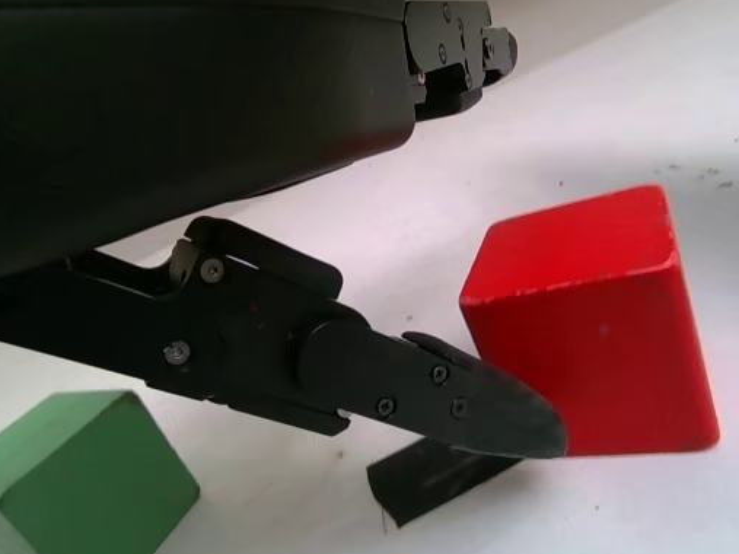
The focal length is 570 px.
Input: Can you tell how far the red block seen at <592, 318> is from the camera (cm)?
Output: 11.6 cm
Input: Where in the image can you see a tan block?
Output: not in view
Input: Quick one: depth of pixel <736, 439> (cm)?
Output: 12.2 cm
